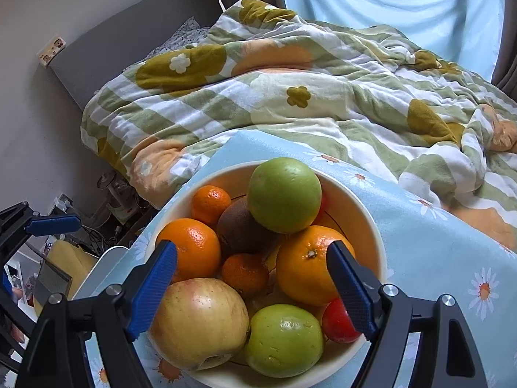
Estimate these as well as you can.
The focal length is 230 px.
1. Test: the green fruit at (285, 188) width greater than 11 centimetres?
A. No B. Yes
A.
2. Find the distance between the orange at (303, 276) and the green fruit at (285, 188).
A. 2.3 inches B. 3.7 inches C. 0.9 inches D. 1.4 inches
A.
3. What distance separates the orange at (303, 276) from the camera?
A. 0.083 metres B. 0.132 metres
B.
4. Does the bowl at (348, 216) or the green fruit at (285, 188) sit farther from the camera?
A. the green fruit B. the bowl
B.
